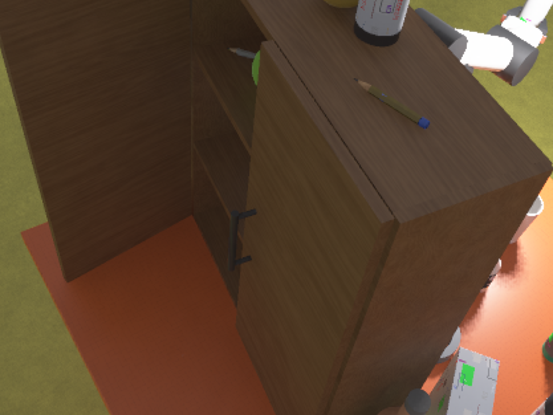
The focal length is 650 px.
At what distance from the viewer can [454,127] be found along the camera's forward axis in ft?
2.094

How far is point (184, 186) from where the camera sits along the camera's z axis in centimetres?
124.8

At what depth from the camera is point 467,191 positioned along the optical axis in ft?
1.924

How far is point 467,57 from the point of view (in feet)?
4.336

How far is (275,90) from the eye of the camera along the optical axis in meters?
0.696

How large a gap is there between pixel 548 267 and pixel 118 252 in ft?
2.825

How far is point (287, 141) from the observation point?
0.706 meters

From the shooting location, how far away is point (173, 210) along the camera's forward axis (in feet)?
4.191

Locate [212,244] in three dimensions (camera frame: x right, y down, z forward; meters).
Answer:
(-0.119, 0.069, 1.281)

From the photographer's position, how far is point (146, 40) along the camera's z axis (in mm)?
936

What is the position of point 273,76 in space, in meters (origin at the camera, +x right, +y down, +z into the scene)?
(-0.003, -0.139, 0.688)

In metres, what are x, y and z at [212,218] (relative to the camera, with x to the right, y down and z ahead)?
(-0.123, 0.019, 1.320)

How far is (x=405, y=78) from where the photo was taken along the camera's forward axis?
2.224ft
